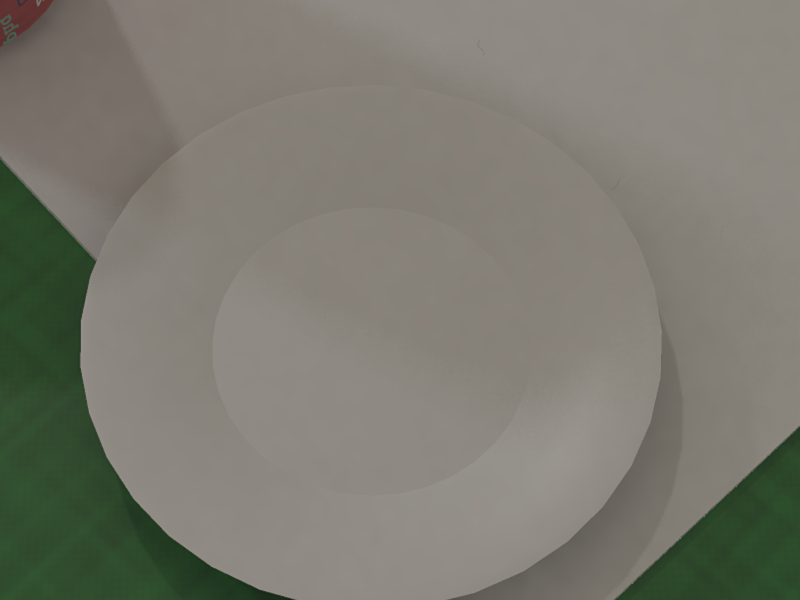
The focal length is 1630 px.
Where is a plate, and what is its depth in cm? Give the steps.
Pixel: (371, 346)
Edge pixels: (81, 342), (661, 342)
Apparent size = 661 - 81 = 580 px
True size: about 15.8 cm
Depth = focal length * true size / apparent size = 1630 * 15.8 / 580 = 44.4 cm
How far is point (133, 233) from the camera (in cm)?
46.0
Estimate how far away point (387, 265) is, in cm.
47.0
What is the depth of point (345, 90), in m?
0.483
